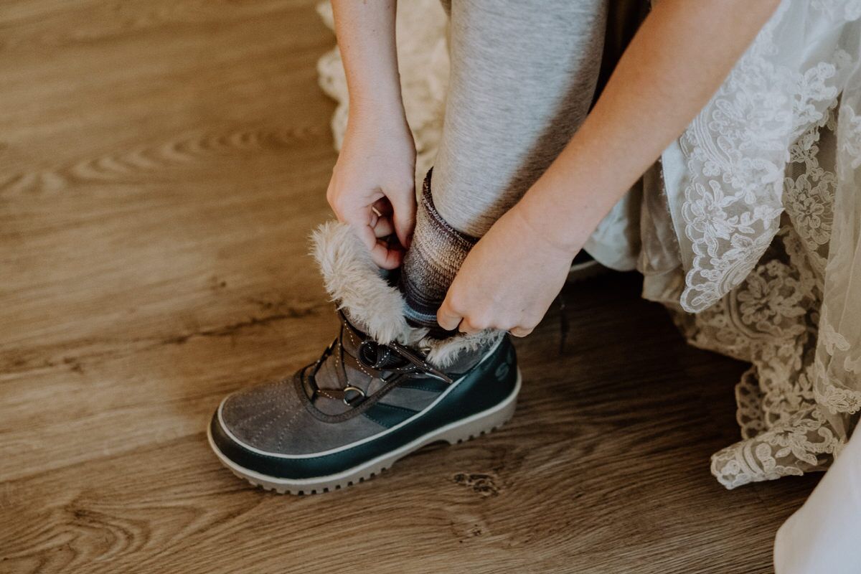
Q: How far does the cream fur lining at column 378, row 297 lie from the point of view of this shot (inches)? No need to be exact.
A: 33 in
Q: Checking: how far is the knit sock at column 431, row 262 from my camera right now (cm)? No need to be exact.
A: 85 cm
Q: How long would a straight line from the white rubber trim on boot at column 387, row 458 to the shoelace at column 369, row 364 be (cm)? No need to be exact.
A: 10 cm
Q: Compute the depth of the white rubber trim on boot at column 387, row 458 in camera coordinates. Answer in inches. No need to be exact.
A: 37 in
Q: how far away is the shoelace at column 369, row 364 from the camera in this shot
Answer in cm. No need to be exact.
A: 88 cm
